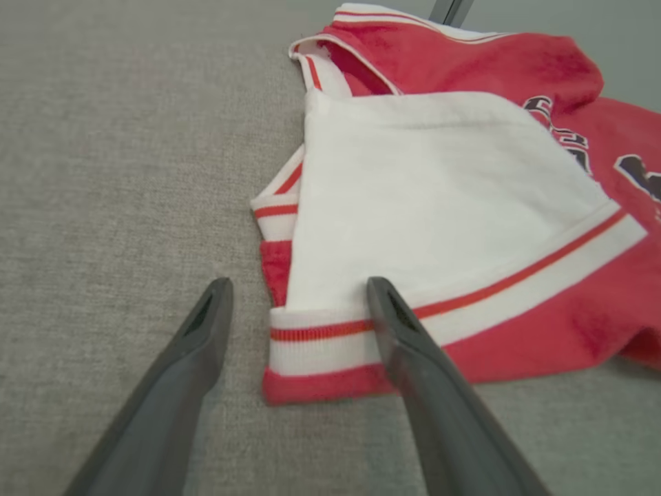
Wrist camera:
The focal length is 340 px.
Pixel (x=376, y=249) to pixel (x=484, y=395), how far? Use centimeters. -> About 6.2 cm
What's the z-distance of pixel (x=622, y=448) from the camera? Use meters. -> About 0.117 m
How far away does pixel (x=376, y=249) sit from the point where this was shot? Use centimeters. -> About 12.2 cm
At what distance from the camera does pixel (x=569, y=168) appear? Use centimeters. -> About 14.8 cm
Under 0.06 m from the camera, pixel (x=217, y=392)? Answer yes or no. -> No
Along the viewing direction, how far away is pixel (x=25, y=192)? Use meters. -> About 0.108 m
